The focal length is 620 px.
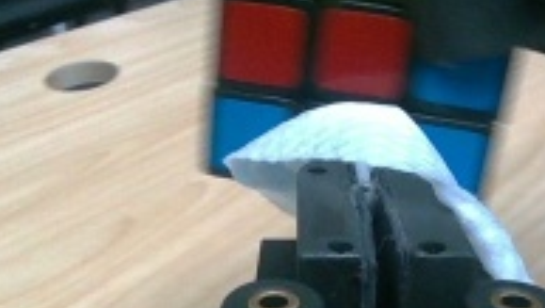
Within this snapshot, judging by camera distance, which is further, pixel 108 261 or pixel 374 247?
pixel 108 261

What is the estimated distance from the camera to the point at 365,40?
0.11 meters

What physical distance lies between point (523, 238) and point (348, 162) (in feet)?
0.68

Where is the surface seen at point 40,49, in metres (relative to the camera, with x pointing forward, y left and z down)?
(0.479, 0.175, -0.078)

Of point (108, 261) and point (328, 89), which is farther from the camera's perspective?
point (108, 261)

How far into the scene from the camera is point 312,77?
0.12 metres

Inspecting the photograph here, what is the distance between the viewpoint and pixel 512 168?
0.32 meters

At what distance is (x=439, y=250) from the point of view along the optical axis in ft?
0.25

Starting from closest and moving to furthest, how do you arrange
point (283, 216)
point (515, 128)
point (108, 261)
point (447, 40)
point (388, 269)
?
point (388, 269) → point (447, 40) → point (108, 261) → point (283, 216) → point (515, 128)

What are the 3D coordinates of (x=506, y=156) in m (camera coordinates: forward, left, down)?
(0.329, -0.128, 0.002)

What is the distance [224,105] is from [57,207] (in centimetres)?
21.2

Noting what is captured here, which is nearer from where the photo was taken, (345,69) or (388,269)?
(388,269)

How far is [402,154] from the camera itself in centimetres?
9.4

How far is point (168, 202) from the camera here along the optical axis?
0.31m

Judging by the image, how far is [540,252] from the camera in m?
0.26

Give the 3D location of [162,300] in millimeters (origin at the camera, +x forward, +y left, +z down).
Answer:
(248, 44, 60)

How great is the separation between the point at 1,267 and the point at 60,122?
0.13 m

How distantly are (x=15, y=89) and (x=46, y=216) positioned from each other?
157 mm

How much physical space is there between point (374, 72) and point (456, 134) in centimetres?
1.9

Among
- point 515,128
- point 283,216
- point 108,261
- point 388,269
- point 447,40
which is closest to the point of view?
point 388,269

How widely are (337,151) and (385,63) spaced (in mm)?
25

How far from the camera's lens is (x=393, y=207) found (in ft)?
0.28

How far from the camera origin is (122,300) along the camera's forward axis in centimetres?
25.0
